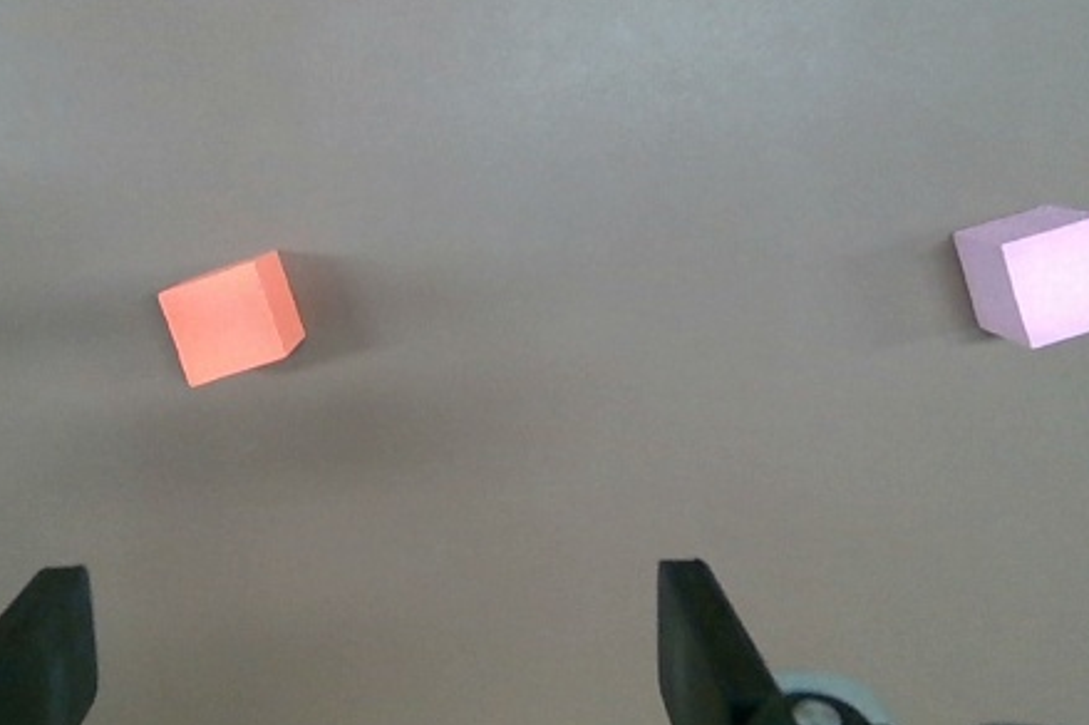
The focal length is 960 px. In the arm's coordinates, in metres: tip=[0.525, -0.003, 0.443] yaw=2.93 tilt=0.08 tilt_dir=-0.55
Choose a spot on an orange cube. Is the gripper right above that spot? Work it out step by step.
Orange cube: pixel (234, 321)
Going straight down, the gripper lands at: (473, 256)
Offset right in the image ≈ -0.137 m
Offset up in the image ≈ -0.030 m
Image right, in the arm's axes = (cos(yaw), sin(yaw)) = (cos(2.93), sin(2.93)) = (-0.978, 0.210)
Image up, in the arm's axes = (-sin(yaw), cos(yaw)) = (-0.210, -0.978)
Move = offset right * image right + offset up * image up = -0.137 * (-0.978, 0.210) + (-0.030) * (-0.210, -0.978) = (0.140, 0.001) m
Goal = tip + move = (0.525, -0.003) + (0.140, 0.001) = (0.665, -0.002) m
Length of the move = sqrt(0.140^2 + 0.001^2) = 0.140 m
Lined up (within 0.02 m)? 0.140 >= 0.02, so no
